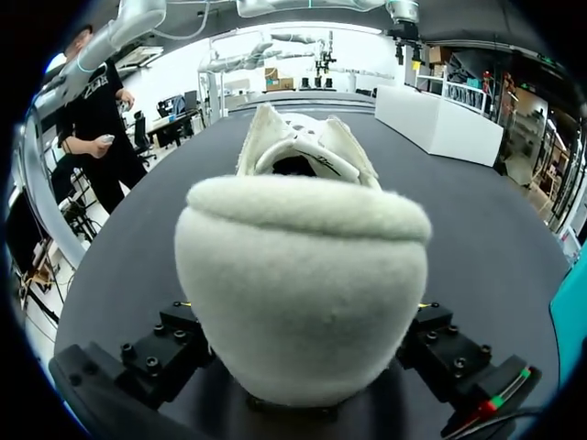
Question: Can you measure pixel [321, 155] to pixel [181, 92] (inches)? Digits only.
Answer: 185.8

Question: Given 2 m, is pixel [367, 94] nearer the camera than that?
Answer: No.

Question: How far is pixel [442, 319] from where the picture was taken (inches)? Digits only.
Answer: 2.4

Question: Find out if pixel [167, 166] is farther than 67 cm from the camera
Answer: No.

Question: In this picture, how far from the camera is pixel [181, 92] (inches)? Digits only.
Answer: 106.7

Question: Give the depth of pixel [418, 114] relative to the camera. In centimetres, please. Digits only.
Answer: 36.3

